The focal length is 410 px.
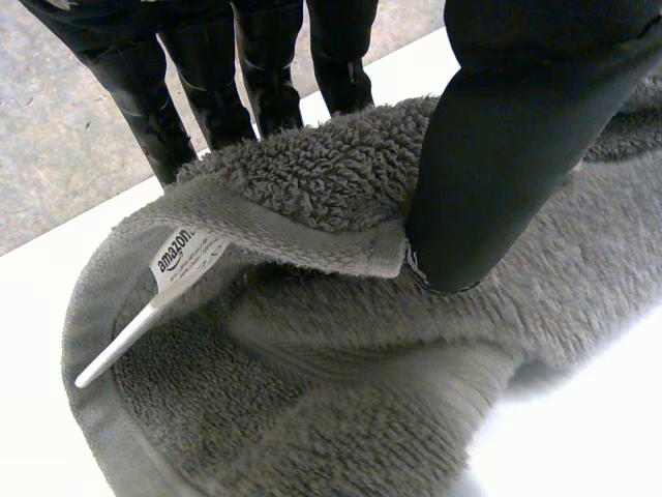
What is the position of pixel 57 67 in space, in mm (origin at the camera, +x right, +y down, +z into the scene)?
(-349, -234, 511)

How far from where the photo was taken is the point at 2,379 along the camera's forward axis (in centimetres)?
29.6

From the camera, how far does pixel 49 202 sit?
55.6 cm

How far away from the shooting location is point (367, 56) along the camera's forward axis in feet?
2.309

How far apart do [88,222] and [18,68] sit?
200mm

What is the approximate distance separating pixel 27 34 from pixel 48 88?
0.198ft

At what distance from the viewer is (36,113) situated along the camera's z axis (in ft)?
1.694

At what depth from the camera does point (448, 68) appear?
2.003ft

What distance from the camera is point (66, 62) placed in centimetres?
51.3

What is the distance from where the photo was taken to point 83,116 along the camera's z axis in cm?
53.9

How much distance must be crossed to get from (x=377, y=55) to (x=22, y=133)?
0.550 meters

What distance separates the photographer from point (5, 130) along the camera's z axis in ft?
1.671

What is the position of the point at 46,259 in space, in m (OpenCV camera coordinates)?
(-0.330, 0.009, 0.464)

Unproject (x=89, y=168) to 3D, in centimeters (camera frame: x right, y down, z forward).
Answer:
(-33.9, -11.7, 56.3)

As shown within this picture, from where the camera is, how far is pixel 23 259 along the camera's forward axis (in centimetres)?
49.3
